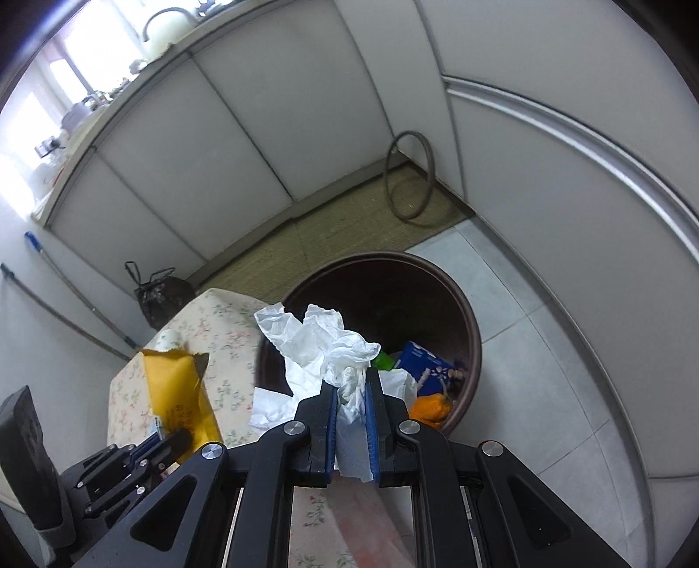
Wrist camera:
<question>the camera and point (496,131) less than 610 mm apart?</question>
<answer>yes</answer>
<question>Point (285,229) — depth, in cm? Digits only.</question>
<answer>92.6</answer>
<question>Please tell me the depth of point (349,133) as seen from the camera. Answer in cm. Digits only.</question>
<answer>71.7</answer>
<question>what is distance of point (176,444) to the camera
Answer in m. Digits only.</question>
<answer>0.121</answer>
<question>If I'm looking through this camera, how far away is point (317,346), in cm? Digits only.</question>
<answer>13.6</answer>
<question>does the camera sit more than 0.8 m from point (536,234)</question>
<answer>no</answer>
